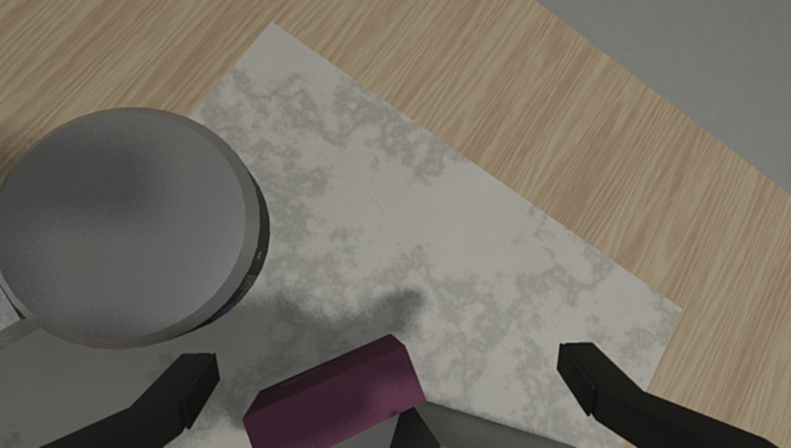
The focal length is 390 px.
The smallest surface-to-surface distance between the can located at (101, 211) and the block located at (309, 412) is 3.4 cm.
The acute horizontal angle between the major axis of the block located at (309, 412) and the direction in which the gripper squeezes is 20 deg.
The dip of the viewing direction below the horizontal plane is 77 deg.
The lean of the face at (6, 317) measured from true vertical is 90 deg.
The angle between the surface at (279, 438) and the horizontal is 0 deg.
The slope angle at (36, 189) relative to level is 0 deg.
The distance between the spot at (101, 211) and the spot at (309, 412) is 9.8 cm.
